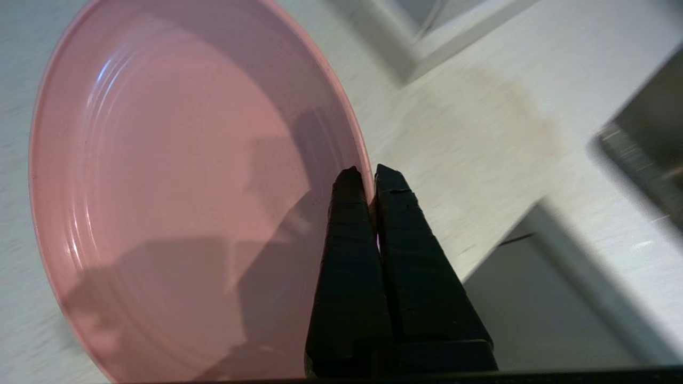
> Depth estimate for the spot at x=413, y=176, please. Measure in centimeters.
31.7 centimeters from the camera.
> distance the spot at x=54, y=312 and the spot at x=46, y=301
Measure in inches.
Best guess: 0.4 inches.
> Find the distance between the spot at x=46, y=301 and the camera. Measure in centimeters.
Somewhere near 22.3 centimeters.
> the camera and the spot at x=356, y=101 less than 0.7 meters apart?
Yep.
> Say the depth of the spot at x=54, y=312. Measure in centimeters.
Depth: 22.2 centimeters.
